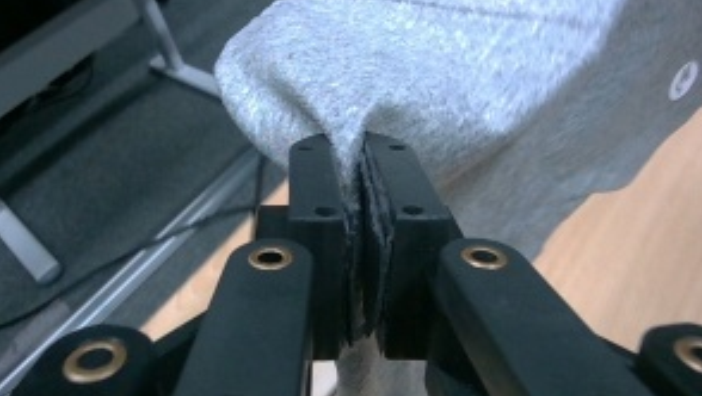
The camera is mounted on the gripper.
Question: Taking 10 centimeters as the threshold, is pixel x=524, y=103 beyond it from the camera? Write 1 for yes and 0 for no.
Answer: 1

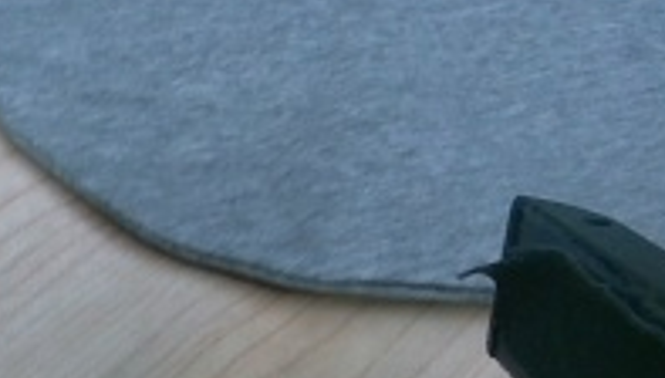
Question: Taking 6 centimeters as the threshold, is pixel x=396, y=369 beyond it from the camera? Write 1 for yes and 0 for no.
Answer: 1

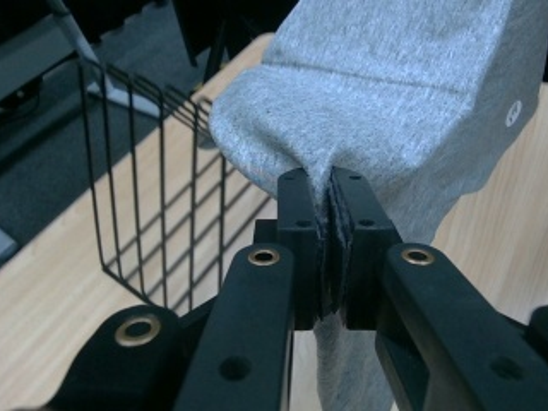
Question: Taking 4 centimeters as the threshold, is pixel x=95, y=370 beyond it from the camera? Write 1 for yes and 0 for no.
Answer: 1

